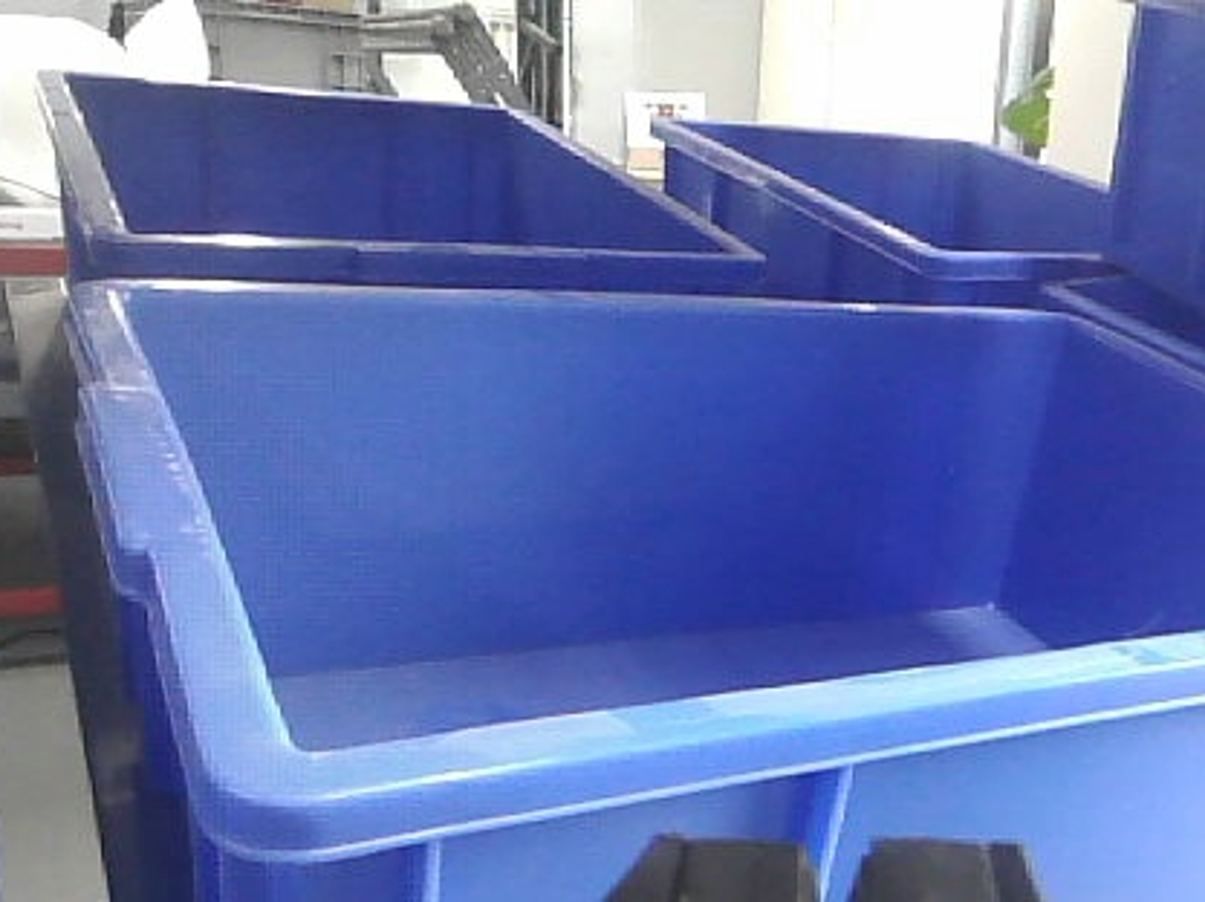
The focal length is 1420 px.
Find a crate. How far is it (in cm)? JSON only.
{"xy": [212, 180], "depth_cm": 105.8}
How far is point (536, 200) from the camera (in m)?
1.029
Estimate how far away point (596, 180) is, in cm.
92.2
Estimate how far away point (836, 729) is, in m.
0.332
